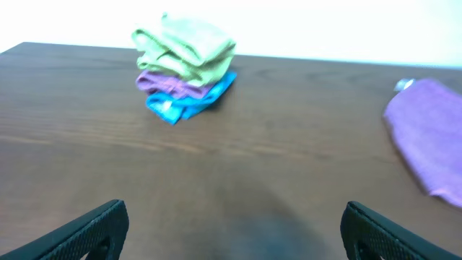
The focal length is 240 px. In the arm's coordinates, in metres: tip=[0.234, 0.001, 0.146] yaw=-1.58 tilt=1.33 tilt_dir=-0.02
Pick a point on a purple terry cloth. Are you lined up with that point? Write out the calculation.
Purple terry cloth: pixel (154, 82)
Going straight down, the gripper lands: below the image
Error right in the image ~ -0.115 m
Error up in the image ~ 0.272 m
Image right, in the arm's axes = (cos(yaw), sin(yaw)) = (cos(-1.58), sin(-1.58)) = (-0.009, -1.000)
Image up, in the arm's axes = (-sin(yaw), cos(yaw)) = (1.000, -0.009)
Move = error right * image right + error up * image up = -0.115 * (-0.009, -1.000) + 0.272 * (1.000, -0.009) = (0.273, 0.113) m
Goal = tip + move = (0.234, 0.001) + (0.273, 0.113) = (0.507, 0.114) m
Distance to move = sqrt(0.273**2 + 0.113**2) = 0.295 m
Lined up (within 0.02 m)? 0.295 >= 0.02, so no
